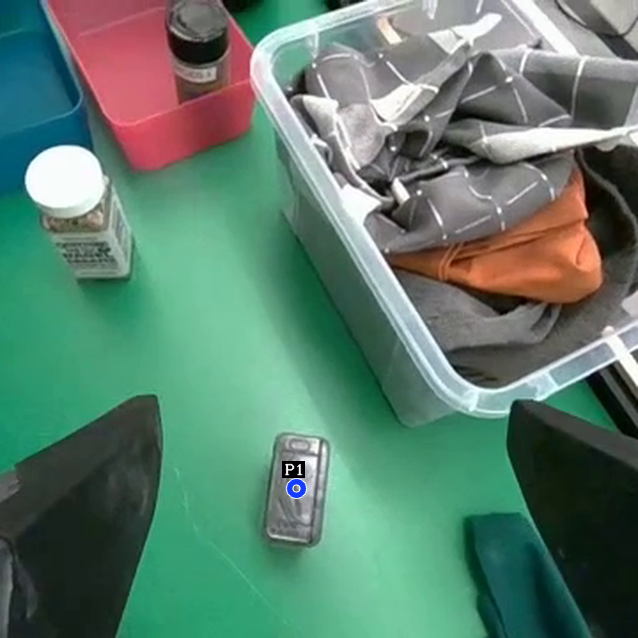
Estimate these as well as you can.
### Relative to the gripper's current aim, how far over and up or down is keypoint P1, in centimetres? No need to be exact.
0 centimeters left and 14 centimeters down.

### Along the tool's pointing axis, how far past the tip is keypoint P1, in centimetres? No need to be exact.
16 centimeters.

